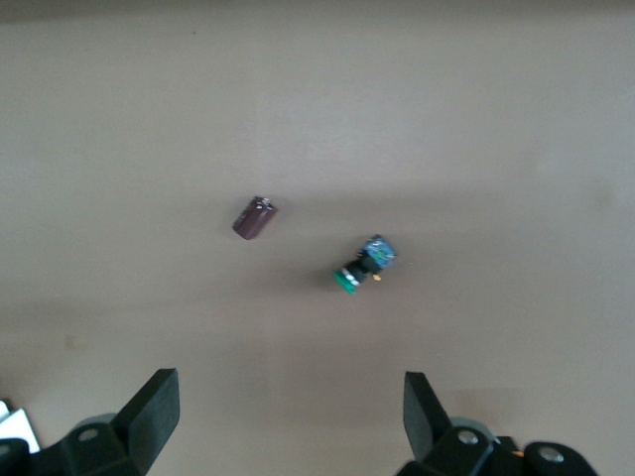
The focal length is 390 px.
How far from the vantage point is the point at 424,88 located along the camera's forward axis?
459 mm

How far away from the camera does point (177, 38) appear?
45.7 centimetres

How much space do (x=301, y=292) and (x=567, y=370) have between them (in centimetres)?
37.9

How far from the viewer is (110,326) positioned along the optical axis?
53.0 cm

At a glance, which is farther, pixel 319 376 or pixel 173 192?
pixel 319 376

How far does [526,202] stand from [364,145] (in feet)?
0.709

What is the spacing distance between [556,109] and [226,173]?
410 mm

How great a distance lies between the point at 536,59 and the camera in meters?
0.449

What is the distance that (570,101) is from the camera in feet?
1.495

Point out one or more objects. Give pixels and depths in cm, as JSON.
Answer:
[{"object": "button", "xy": [361, 268], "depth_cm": 48.3}]

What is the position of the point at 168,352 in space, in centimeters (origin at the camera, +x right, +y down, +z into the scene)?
(-21.2, 15.8, 53.4)

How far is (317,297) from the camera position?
512mm

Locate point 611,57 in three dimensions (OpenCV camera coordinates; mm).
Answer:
(342, -214, 446)

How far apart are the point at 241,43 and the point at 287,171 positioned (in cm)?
16.0

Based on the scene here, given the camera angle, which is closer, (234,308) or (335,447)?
(234,308)

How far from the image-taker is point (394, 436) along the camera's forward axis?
548mm

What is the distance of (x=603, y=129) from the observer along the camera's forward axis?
18.13 inches
